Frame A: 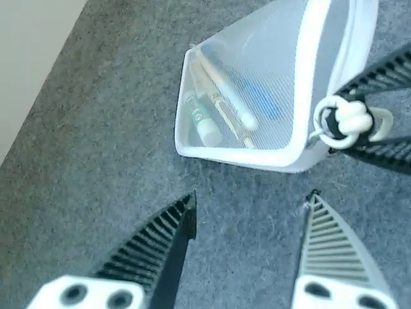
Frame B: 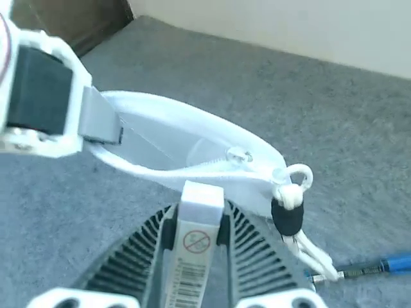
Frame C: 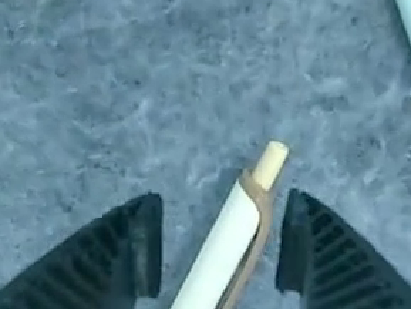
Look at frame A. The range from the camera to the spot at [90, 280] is 8 cm.
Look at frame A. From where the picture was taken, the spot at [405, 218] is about 26 cm away.
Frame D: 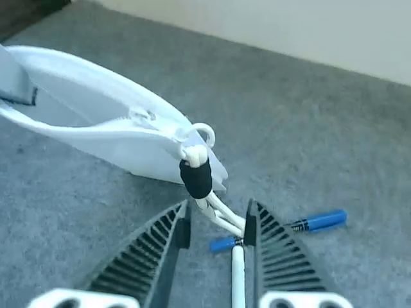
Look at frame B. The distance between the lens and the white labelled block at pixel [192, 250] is 12 cm.
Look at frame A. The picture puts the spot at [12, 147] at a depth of 46 cm.
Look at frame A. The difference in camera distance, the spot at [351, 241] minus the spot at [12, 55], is -32 cm.
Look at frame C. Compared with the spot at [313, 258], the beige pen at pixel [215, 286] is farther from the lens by 6 cm.
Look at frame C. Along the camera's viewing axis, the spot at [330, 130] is 16 cm out.
